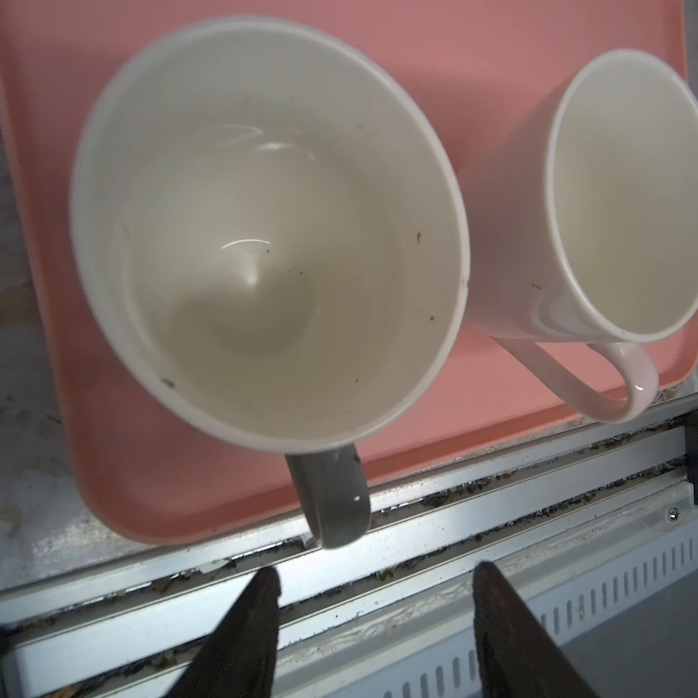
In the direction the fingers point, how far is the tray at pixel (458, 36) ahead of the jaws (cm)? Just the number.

19.8

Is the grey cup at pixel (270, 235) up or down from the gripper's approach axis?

up

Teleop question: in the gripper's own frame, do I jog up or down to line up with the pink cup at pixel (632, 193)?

up

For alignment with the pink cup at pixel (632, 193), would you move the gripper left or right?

right

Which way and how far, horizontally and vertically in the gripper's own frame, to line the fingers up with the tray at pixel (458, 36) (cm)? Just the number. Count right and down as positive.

[+4.4, -13.9]

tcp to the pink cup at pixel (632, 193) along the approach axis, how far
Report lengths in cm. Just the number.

10.2

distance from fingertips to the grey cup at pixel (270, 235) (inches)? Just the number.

4.7

